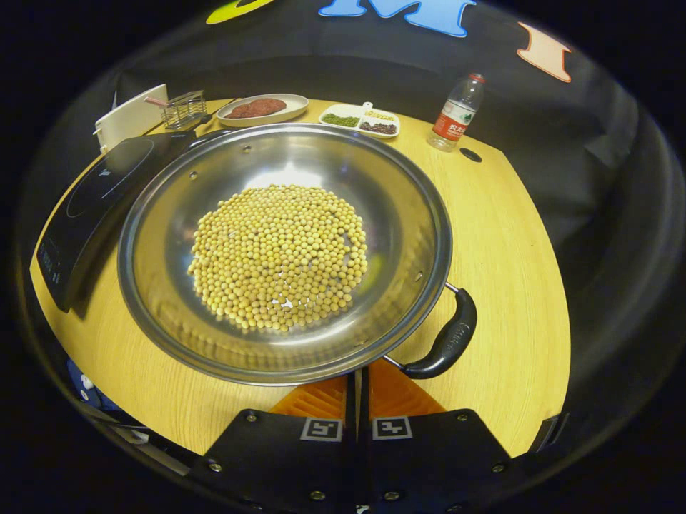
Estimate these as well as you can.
Question: Estimate how far from the lens the spot at pixel x=296, y=138 is. (Unit: centimeters)
Answer: About 20.8 centimetres.

Question: Estimate how far from the lens the pot seen at x=286, y=250 is. (Unit: centimeters)
Answer: About 19.0 centimetres.

Question: Estimate how far from the lens the spot at pixel x=499, y=368 is. (Unit: centimeters)
Answer: About 16.4 centimetres.

